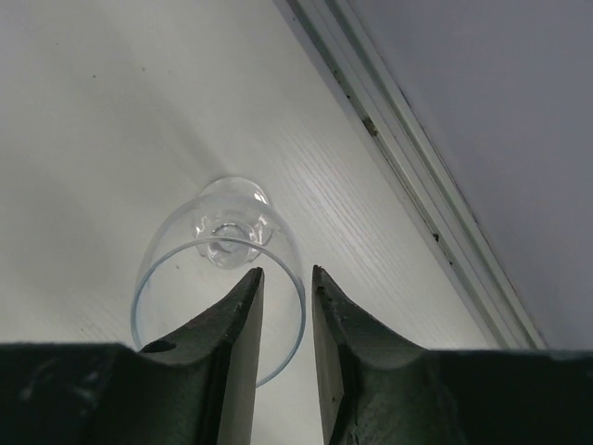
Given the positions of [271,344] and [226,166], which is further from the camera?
[271,344]

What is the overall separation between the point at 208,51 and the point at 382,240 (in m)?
0.222

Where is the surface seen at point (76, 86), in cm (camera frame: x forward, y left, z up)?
(27.7, 17.0, 10.7)

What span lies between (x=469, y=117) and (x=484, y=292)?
0.192 metres

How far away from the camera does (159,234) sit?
31.1cm

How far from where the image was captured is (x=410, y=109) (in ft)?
1.067

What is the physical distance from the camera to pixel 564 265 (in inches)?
11.80

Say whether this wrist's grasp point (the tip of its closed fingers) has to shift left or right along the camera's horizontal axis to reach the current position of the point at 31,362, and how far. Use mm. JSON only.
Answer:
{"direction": "left", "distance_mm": 21}

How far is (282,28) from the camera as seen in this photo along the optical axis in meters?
0.290

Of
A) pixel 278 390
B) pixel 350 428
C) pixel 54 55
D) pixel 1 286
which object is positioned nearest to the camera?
pixel 350 428

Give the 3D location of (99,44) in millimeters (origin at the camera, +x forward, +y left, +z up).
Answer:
(273, 150, 137)

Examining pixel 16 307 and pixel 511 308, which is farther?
pixel 511 308

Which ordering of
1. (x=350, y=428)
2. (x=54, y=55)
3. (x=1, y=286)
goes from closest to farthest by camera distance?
(x=350, y=428)
(x=54, y=55)
(x=1, y=286)

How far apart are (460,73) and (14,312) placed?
0.406m

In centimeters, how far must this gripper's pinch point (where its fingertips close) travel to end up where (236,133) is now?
18.7

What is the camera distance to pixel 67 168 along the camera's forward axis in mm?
288

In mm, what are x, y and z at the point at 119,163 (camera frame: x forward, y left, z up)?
(294, 143, 50)

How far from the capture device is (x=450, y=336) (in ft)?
1.247

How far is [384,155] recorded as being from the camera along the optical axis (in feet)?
1.081

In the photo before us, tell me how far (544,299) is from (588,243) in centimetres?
11.1

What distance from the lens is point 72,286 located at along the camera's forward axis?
309 millimetres

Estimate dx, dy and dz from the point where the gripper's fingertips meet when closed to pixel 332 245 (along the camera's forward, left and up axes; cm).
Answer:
(18.8, -3.7, 0.2)

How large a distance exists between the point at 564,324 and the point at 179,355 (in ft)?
1.347

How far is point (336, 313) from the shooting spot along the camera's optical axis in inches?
3.73

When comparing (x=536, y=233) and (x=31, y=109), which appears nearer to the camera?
(x=31, y=109)

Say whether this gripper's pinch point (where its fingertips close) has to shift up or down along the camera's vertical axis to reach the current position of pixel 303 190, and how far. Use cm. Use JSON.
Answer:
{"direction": "up", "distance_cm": 5.1}

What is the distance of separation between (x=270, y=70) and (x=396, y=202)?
16.1 cm
